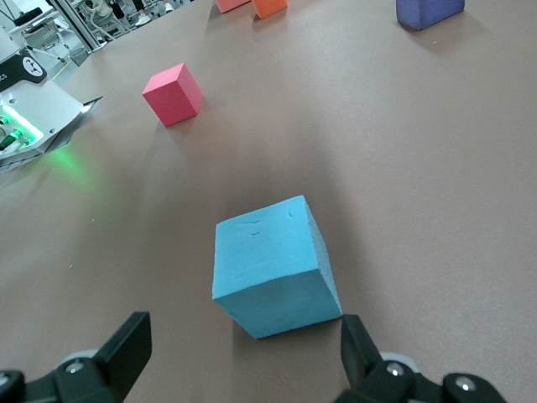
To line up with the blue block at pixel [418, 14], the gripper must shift right.
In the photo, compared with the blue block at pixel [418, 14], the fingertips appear lower.
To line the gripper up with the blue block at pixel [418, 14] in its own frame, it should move 7.7 in to the right and 10.3 in up.
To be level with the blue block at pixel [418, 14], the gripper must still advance 10.3 in.
